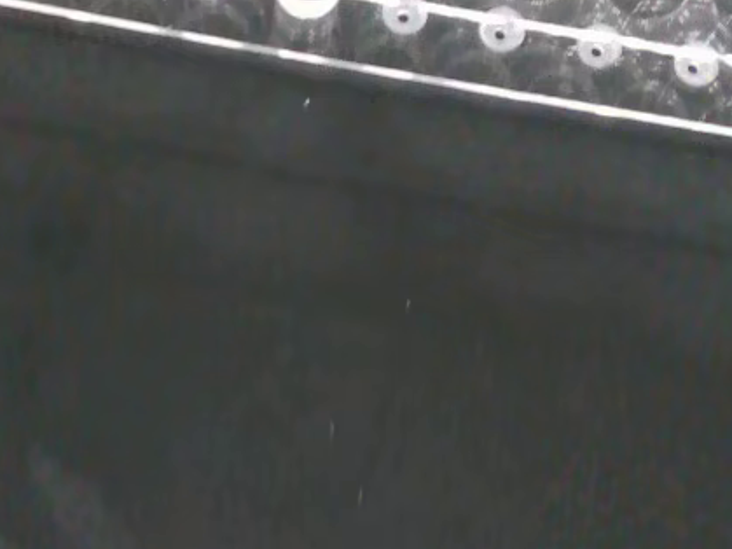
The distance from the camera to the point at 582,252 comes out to twenty-six centimetres.
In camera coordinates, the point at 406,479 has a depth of twenty-four centimetres.
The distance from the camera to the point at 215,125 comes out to twenty-five centimetres.
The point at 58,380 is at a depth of twenty-three centimetres.
